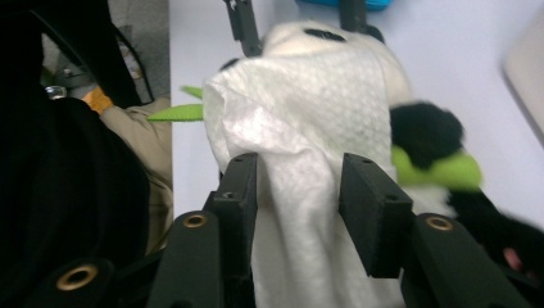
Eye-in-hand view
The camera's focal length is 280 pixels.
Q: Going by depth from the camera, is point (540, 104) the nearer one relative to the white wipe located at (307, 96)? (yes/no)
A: no
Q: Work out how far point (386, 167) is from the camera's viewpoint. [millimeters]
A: about 120 millimeters
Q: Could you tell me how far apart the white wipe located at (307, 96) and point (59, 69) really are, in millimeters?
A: about 1557 millimeters
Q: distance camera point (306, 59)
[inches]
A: about 5.3 inches
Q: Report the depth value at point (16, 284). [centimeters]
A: about 24.5 centimeters
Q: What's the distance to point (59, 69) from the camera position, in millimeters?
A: about 1270 millimeters
